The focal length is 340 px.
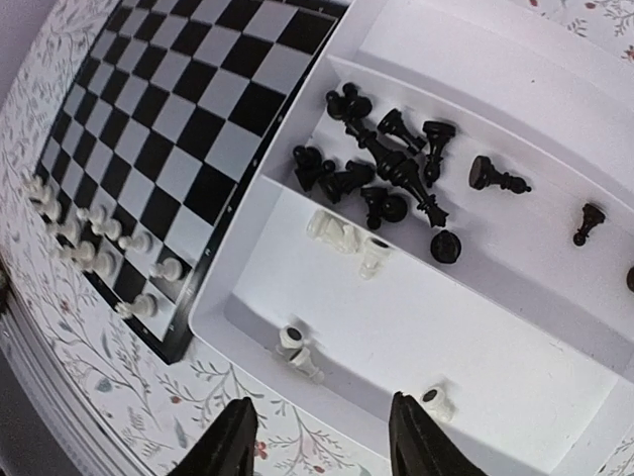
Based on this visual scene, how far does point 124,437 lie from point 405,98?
372 mm

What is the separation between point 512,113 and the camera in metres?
0.176

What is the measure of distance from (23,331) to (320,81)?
1.499 ft

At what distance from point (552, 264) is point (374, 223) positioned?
0.361ft

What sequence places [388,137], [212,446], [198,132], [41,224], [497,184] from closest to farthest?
[212,446] < [497,184] < [388,137] < [198,132] < [41,224]

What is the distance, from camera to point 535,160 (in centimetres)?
15.9

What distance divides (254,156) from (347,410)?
0.547 ft

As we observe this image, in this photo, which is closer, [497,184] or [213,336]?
[497,184]

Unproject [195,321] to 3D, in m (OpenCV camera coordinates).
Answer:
(-0.074, 0.051, 0.198)

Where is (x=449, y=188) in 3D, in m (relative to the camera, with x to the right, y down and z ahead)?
(0.076, -0.028, 0.187)

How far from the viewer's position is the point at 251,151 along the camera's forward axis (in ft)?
0.686

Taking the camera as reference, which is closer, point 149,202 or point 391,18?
point 391,18

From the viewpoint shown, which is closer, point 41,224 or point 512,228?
point 512,228

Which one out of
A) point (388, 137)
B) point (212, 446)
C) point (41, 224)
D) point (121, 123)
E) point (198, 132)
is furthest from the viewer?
point (41, 224)

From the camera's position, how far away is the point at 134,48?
25.1cm

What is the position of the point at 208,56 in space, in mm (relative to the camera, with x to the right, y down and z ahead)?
(-81, -135, 223)

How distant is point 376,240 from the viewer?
0.192 metres

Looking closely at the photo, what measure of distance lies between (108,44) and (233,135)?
0.682 feet

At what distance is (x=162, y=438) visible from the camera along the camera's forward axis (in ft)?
0.809

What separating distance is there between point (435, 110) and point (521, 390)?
172 mm

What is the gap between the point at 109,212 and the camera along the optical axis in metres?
0.246

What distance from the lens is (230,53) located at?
0.714 ft

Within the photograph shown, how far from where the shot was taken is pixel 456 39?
0.186 m
